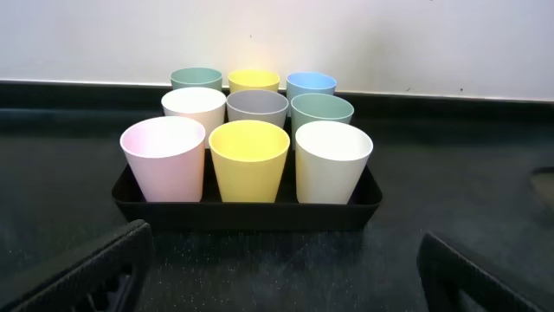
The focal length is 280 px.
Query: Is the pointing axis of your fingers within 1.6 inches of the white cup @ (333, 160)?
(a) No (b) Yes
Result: (a) No
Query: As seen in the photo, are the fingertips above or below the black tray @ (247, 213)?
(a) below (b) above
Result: (a) below
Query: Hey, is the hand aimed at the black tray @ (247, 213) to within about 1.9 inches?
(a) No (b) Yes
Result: (a) No
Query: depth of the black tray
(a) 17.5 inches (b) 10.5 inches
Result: (b) 10.5 inches
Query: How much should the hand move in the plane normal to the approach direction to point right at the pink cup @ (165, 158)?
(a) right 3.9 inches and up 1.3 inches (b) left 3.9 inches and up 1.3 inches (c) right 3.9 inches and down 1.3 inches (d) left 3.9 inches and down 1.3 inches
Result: (d) left 3.9 inches and down 1.3 inches
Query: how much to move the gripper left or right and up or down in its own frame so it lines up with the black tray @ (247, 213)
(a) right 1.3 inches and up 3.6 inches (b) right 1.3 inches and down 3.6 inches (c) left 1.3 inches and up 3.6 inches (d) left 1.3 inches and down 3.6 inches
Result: (d) left 1.3 inches and down 3.6 inches
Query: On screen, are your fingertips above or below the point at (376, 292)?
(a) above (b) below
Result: (a) above
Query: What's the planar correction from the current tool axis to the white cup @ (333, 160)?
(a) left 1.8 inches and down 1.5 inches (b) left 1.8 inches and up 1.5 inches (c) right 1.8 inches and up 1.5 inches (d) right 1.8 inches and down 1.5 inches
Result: (d) right 1.8 inches and down 1.5 inches
